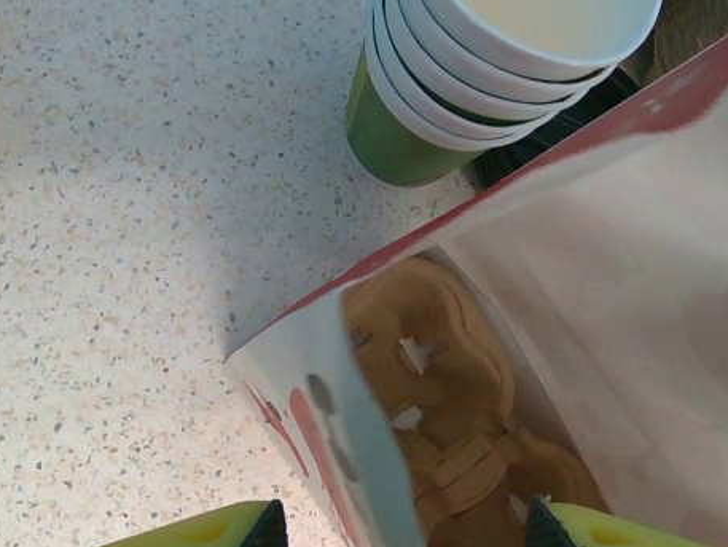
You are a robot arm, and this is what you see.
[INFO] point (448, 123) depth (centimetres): 23.8
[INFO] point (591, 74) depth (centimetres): 20.4
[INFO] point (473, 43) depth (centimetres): 19.2
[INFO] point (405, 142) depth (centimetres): 27.3
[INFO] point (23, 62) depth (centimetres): 32.1
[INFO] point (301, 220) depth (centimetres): 33.9
